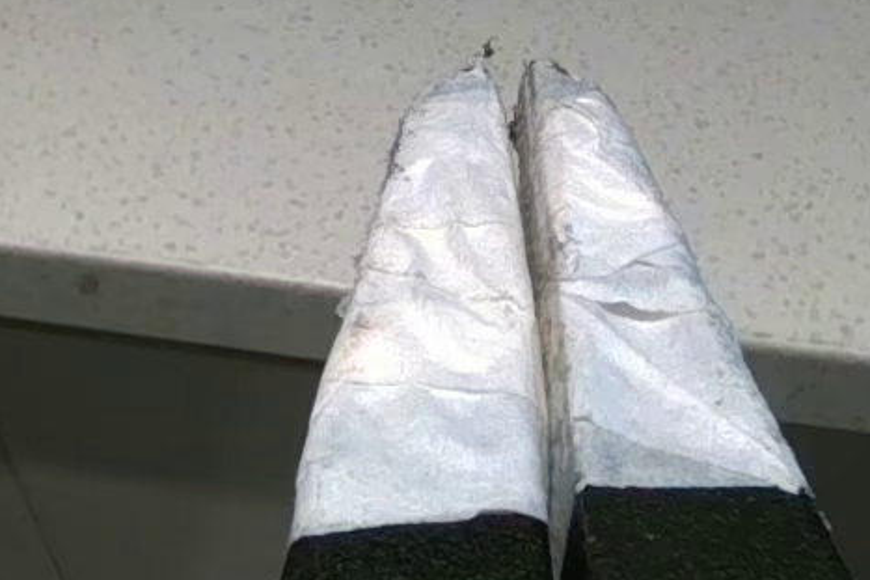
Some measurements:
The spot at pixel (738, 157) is 0.00 metres above the counter.
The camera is 0.30 metres above the counter.
